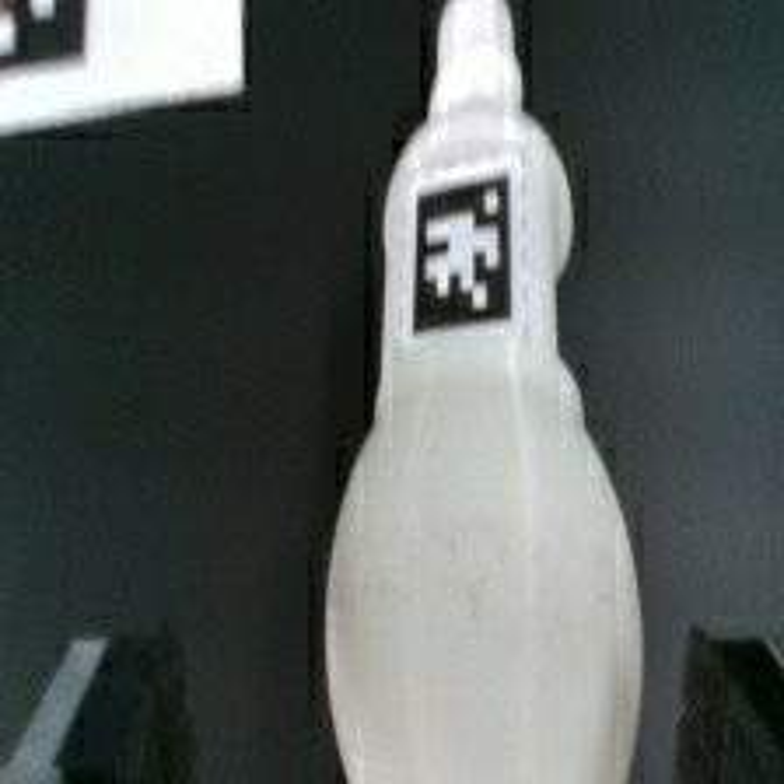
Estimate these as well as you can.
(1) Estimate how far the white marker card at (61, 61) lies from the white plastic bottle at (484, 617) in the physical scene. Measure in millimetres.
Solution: Roughly 175 mm in a straight line.
